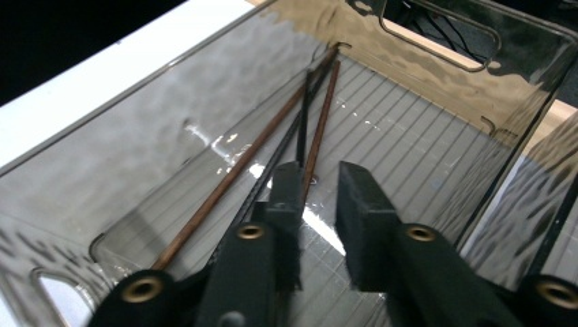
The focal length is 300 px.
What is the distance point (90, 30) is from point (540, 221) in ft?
1.235

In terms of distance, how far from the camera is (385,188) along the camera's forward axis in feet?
0.637

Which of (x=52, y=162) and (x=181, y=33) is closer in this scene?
(x=52, y=162)

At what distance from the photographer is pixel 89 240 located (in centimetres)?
17.7

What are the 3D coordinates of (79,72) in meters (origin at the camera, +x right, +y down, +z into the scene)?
(-0.183, -0.079, 0.257)

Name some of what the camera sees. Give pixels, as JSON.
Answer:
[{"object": "clear bin", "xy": [435, 61]}]

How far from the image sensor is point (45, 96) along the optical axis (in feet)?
0.803

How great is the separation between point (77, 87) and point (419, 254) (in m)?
0.290

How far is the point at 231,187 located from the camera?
19.7cm

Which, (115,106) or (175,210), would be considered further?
(175,210)

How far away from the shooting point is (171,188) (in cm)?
19.8

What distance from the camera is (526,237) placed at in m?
0.117

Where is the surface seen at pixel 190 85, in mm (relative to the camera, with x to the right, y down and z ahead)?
(-57, -45, 171)

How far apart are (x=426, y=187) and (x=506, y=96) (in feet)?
0.276

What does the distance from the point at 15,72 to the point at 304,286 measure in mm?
305

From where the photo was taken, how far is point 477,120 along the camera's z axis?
217 millimetres

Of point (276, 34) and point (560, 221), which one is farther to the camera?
point (276, 34)

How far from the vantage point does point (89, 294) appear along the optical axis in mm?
140
